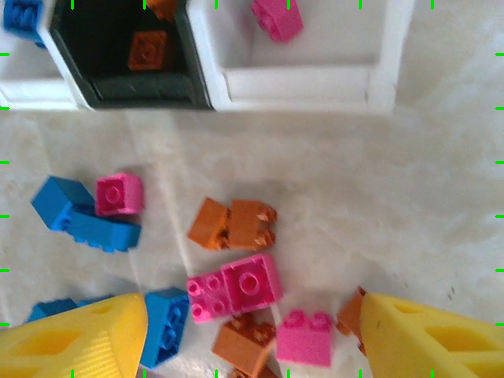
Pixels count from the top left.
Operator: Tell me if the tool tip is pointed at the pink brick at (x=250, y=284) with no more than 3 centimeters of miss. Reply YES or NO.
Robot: NO
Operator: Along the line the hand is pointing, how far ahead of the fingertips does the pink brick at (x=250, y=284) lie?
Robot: ~9 centimeters
